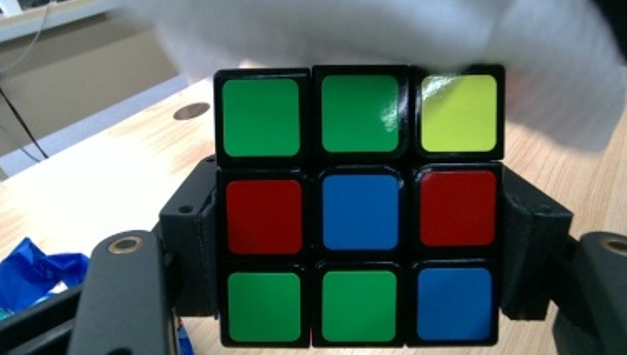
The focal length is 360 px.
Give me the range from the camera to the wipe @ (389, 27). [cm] 7.7 centimeters
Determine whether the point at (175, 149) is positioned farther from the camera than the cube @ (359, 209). yes
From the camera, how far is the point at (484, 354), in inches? 6.8 inches
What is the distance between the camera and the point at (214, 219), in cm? 7.5 centimeters
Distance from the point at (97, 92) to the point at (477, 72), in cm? 167.4 centimeters
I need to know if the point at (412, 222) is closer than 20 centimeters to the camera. yes
